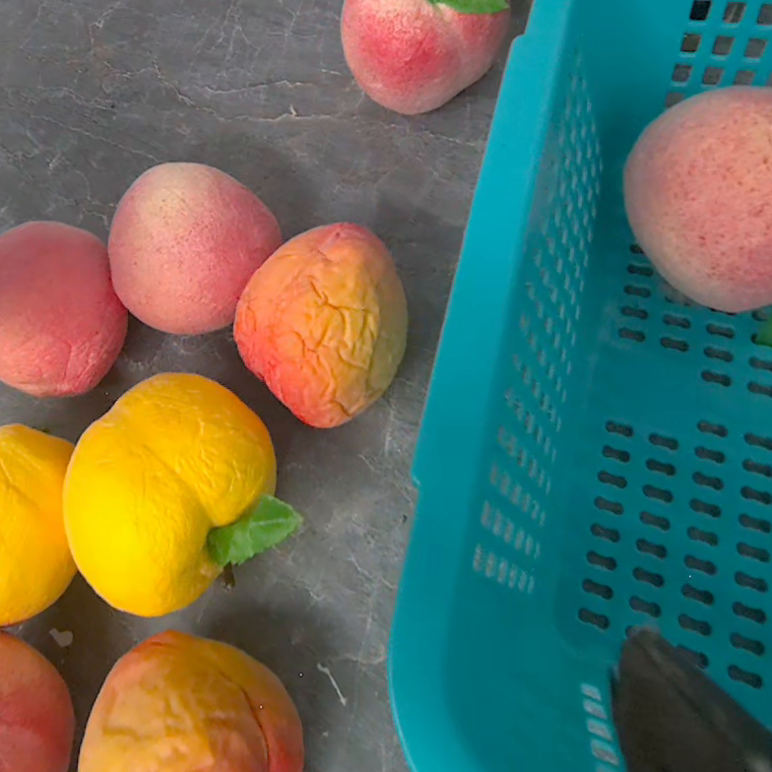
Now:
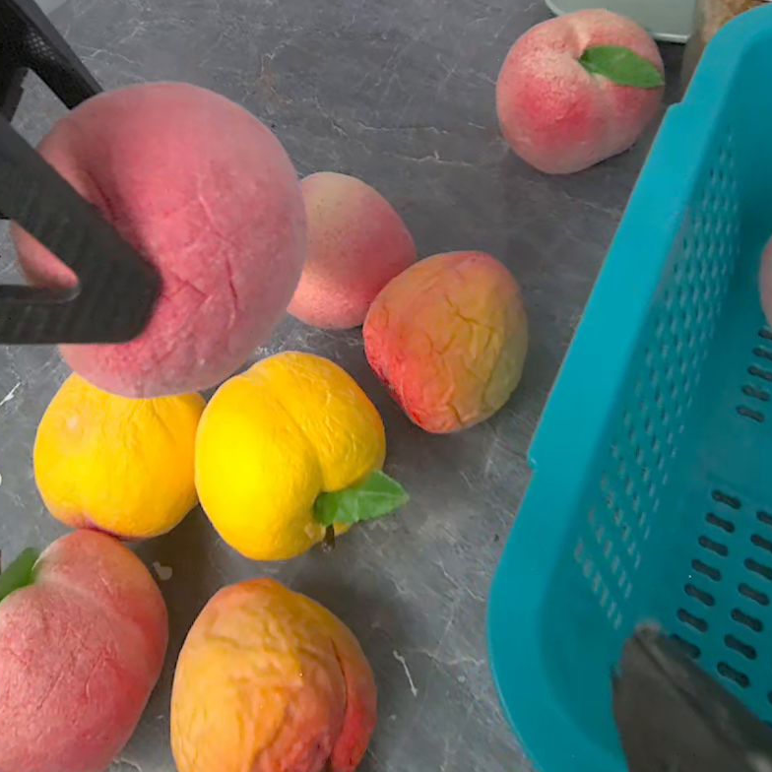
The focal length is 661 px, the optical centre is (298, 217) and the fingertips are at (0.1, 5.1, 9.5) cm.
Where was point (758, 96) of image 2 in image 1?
[602, 7]
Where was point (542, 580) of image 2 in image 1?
[443, 604]
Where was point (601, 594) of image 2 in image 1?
[507, 575]
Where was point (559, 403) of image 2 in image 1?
[436, 408]
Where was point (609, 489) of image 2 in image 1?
[502, 474]
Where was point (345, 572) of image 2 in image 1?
[256, 593]
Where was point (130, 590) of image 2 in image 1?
[15, 690]
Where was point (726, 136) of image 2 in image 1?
[574, 58]
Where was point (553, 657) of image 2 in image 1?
[465, 693]
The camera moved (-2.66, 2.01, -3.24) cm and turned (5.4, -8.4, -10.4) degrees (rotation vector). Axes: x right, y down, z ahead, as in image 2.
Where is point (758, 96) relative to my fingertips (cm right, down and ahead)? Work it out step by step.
In image 1: (602, 7)
Lens distortion: small, but non-square pixels can throw off triangulation
Depth by eye ≈ 26.1 cm
Right of the camera ≈ 18.2 cm
Down from the camera ≈ -4.4 cm
From the fingertips = (right, down, depth) - fingertips = (18.2, -4.4, 26.1) - (0.1, 5.1, 9.5) = (18.1, -9.5, 16.6) cm
Would the fingertips close on that exact spot? no
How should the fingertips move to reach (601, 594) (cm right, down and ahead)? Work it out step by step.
In image 1: (507, 575)
Lens distortion: small
Without the rotation = (507, 575) rotated by (-5.4, 8.4, 10.4) degrees = (552, 729)
Parallax in y = 729 - 594 = 135 px
Pixels from centre = 729 - 217 = 512 px
Depth = (focal length * move down - pixels from centre * move ahead) / parallax = (661 * 2.01 - 512 * (-3.24)) / 135 = (1328.61 - (-1658.88)) / 135 = 2987.49 / 135 = 22.1 cm
Right of the camera ≈ 10.2 cm
Down from the camera ≈ 11.8 cm
From the fingertips = (right, down, depth) - fingertips = (10.2, 11.8, 22.1) - (0.1, 5.1, 9.5) = (10.1, 6.7, 12.6) cm
Would the fingertips close on that exact spot? no
